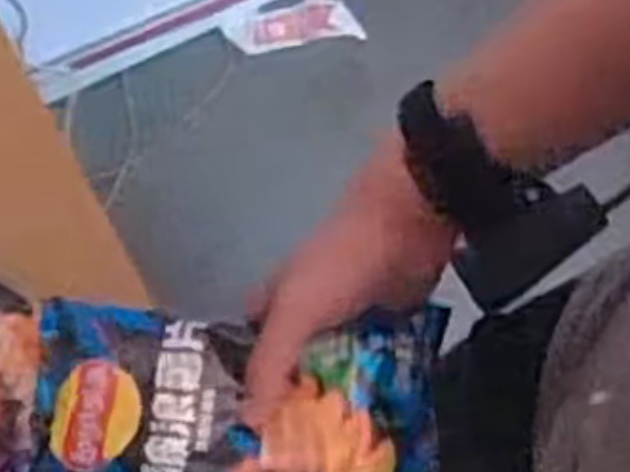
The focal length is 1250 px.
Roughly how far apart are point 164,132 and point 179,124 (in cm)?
2.3

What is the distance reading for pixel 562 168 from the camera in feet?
1.886

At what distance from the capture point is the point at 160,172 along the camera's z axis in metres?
1.644

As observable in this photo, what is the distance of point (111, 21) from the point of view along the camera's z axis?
147.1 centimetres

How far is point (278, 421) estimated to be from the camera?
22.79 inches

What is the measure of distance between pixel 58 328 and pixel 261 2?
105.4cm

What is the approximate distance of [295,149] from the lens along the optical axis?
67.34 inches

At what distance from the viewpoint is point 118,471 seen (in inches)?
22.61

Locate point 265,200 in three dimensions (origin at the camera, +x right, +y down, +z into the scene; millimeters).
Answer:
(-68, -48, 1706)

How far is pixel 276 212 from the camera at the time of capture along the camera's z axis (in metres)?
1.716

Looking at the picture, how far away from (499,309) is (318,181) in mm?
1155

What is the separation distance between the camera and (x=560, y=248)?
0.584m

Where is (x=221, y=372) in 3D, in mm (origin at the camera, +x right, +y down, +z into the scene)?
(-44, 65, 591)

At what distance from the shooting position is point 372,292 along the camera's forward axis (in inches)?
22.61

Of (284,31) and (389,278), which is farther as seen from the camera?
(284,31)

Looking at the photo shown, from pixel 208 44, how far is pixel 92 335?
1043mm

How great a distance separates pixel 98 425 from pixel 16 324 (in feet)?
0.419

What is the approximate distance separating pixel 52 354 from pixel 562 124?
27.6cm

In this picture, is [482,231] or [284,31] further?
[284,31]

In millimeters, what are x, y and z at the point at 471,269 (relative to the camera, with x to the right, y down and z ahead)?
(73, 16, 593)
